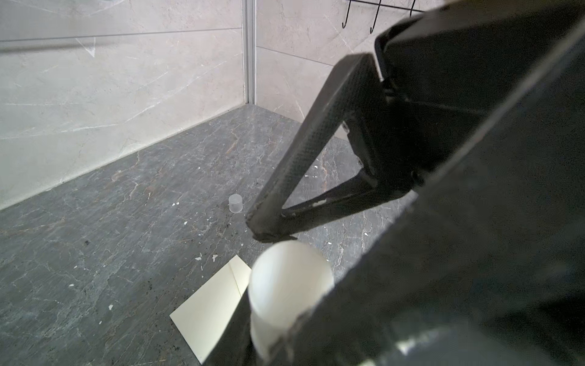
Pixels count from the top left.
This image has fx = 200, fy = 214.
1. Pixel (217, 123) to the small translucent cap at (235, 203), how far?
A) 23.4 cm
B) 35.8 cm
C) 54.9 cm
B)
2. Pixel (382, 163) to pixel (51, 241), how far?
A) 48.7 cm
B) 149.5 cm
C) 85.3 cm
A)
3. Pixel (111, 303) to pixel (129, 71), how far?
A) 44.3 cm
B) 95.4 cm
A)
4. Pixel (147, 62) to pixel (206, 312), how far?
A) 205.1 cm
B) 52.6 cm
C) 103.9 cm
B)
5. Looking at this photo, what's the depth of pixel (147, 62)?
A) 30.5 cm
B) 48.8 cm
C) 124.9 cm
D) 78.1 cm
B)
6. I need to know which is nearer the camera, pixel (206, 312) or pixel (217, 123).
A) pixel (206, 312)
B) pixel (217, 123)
A)
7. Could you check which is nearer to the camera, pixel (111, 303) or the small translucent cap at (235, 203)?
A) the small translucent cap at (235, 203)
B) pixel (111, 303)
B)
